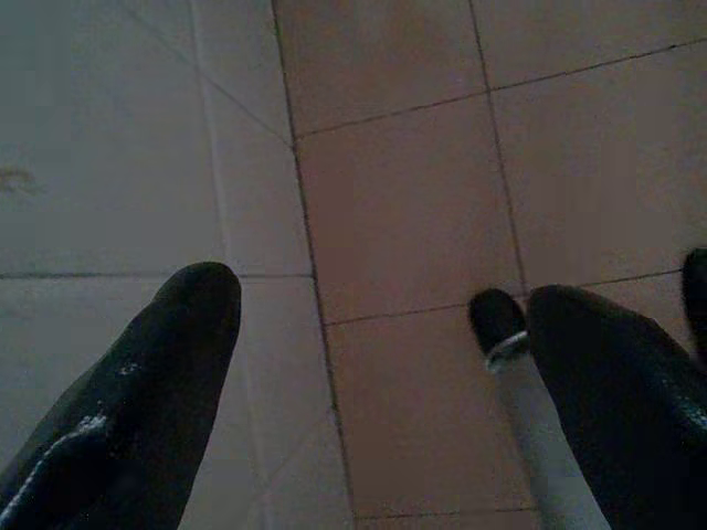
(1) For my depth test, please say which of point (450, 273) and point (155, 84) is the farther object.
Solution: point (450, 273)
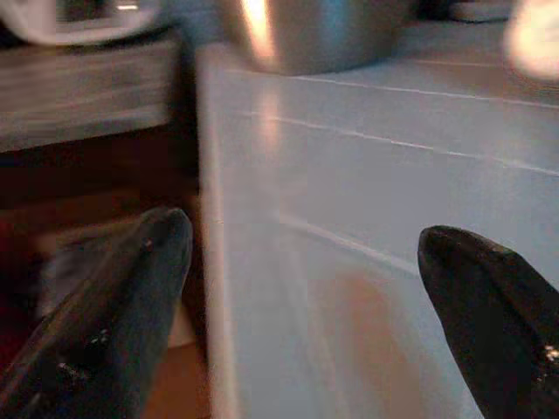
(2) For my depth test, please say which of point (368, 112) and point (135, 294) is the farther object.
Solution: point (368, 112)
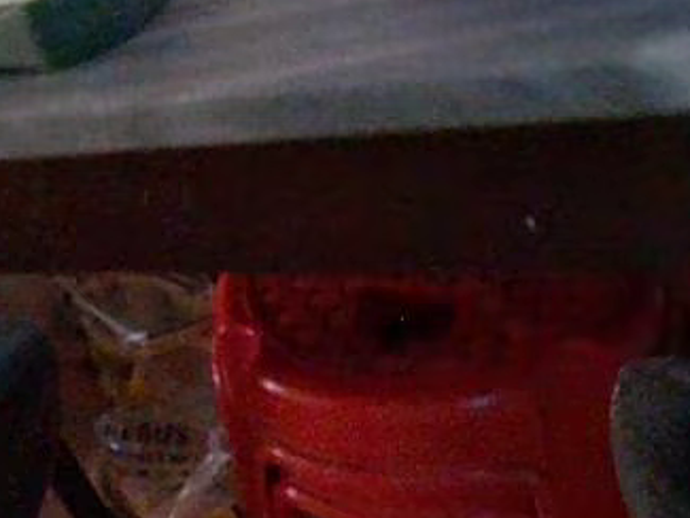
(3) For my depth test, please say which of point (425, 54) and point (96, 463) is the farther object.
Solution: point (96, 463)
